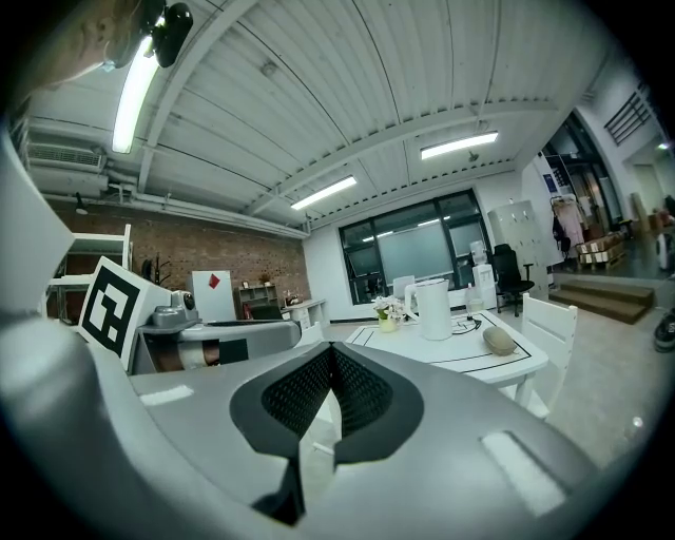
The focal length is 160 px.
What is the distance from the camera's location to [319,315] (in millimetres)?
3871

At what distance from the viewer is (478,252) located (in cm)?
242.2

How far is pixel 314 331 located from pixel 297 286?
3.16m

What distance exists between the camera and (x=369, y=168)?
243.5 centimetres

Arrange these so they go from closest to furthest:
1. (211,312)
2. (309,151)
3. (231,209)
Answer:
(211,312) → (309,151) → (231,209)

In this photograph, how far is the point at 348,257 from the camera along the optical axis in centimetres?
427.8

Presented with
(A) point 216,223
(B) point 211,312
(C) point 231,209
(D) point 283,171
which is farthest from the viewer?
(C) point 231,209

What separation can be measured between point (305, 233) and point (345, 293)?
1885 mm

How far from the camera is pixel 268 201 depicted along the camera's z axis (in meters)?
2.53

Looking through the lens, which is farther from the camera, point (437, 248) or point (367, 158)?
point (437, 248)

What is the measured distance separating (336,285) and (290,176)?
9.100 feet

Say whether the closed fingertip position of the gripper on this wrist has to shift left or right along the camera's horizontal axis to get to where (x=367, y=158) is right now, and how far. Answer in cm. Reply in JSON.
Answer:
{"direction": "right", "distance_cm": 50.1}

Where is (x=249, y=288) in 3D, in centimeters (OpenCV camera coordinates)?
(-160.6, 39.8, 272.7)

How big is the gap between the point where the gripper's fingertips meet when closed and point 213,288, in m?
2.24

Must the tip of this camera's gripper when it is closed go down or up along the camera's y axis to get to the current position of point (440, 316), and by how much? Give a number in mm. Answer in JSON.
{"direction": "down", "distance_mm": 152}

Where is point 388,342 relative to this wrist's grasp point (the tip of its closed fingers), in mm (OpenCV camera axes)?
(254, 301, 581)

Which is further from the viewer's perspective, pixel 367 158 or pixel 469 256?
pixel 469 256

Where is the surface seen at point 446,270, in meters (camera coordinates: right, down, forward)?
(2.518, 0.080, 3.199)

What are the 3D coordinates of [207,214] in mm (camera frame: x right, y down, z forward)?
(-2014, -821, 2026)

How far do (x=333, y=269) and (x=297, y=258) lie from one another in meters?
1.04

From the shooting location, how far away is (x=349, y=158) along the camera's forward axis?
187.8cm

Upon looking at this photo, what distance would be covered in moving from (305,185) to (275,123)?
1.29 metres

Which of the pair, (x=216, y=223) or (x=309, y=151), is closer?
(x=309, y=151)

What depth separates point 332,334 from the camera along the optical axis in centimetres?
331.7

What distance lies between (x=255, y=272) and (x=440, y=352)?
3.24 meters

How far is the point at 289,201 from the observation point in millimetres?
2964

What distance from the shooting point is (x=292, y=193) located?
2763 millimetres
